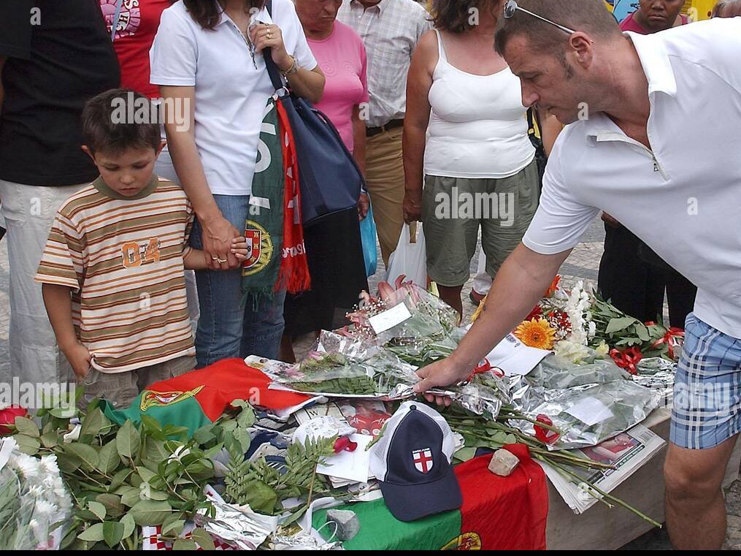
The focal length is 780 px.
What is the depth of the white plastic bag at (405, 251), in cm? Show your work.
Endpoints: (418, 221), (414, 284)
Physical span ~ 32.4 cm
Apparent span = sqrt((418 - 414)**2 + (284 - 221)**2) = 63 px
Distance = focal length * physical span / apparent span = 780 * 32.4 / 63 = 401.1 cm
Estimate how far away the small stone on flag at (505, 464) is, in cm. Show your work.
Endpoints: (510, 451), (495, 474)
Physical span ~ 8.4 cm
Apparent span = sqrt((510 - 495)**2 + (474 - 451)**2) = 27 px
Distance = focal length * physical span / apparent span = 780 * 8.4 / 27 = 242.7 cm
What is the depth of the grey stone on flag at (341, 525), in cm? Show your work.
Endpoints: (343, 509), (343, 542)
Physical span ~ 8.7 cm
Apparent span = 542 - 509 = 33 px
Distance = focal length * physical span / apparent span = 780 * 8.7 / 33 = 205.6 cm
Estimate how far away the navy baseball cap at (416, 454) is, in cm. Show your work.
Endpoints: (413, 400), (413, 522)
Physical span ~ 34.5 cm
Apparent span = 522 - 400 = 122 px
Distance = focal length * physical span / apparent span = 780 * 34.5 / 122 = 220.6 cm
